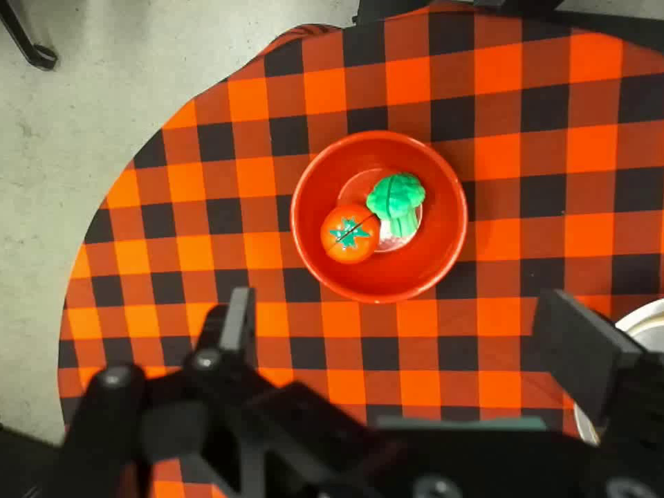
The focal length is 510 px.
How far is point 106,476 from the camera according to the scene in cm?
7.9

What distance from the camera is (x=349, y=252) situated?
52.7 centimetres

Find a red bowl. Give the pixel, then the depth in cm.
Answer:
(380, 149), 51.2 cm

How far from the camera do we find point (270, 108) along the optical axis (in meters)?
0.544

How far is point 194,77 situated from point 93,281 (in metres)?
0.927

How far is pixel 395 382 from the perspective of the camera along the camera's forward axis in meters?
0.575

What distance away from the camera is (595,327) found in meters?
0.137

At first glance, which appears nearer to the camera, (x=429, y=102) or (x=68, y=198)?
(x=429, y=102)

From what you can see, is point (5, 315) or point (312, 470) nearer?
point (312, 470)

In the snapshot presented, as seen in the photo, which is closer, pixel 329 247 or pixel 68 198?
pixel 329 247

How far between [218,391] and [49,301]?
182.1 centimetres

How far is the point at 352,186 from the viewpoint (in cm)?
55.8

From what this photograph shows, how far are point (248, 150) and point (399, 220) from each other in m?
0.184

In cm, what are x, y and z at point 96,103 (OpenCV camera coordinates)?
(-70.4, -43.6, 147.6)

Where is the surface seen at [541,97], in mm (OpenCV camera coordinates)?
(196, -142, 493)

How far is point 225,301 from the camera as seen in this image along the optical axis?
59.7cm

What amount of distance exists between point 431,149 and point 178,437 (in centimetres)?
40.3

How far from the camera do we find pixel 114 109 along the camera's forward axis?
146.8cm
